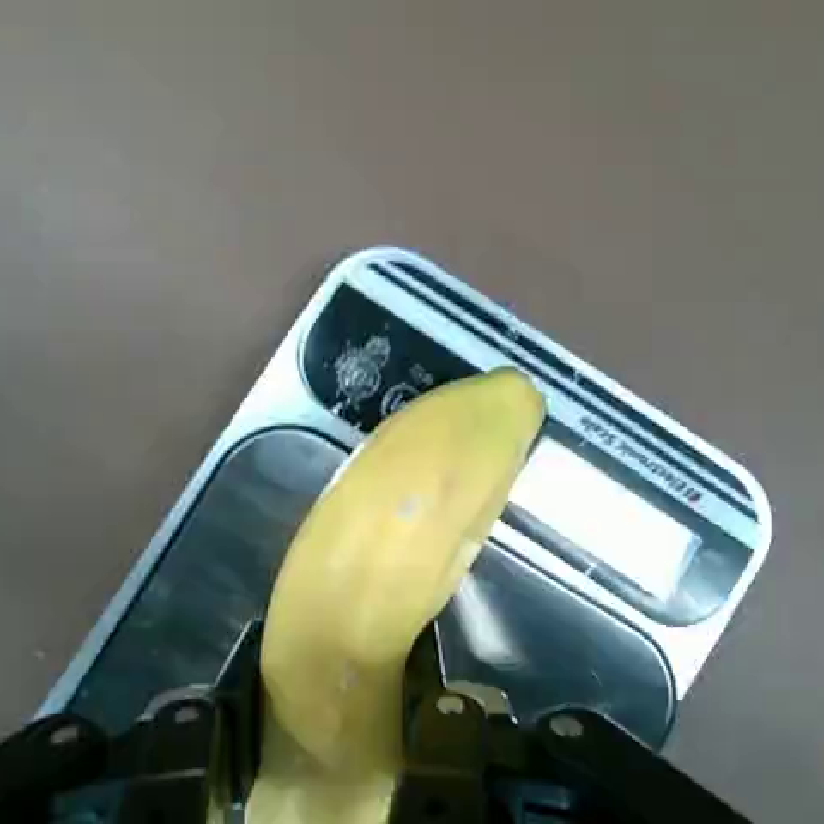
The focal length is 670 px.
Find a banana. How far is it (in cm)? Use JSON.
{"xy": [395, 531], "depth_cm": 13.3}
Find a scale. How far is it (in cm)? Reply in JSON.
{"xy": [172, 582], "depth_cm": 17.3}
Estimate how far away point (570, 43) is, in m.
0.213
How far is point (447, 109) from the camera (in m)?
0.209
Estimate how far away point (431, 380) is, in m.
0.180
